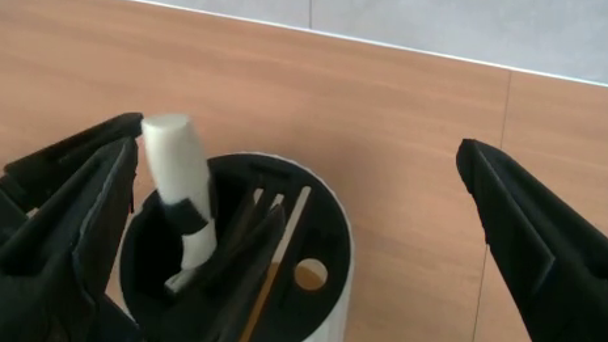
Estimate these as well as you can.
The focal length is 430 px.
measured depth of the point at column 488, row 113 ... 62.2 centimeters.
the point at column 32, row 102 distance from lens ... 69.6 centimeters.
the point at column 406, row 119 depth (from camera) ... 63.1 centimeters.
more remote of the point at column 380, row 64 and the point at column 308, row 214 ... The point at column 380, row 64.
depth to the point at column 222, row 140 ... 62.2 centimeters.
